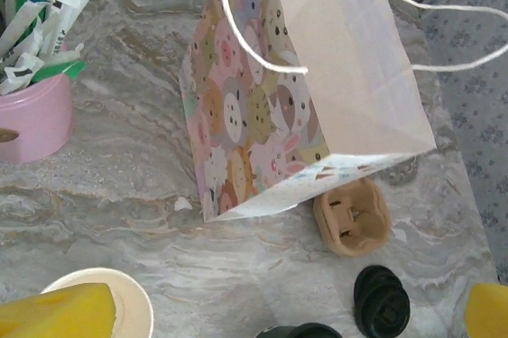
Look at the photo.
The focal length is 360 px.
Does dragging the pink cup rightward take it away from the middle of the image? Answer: No
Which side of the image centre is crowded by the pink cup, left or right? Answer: Left
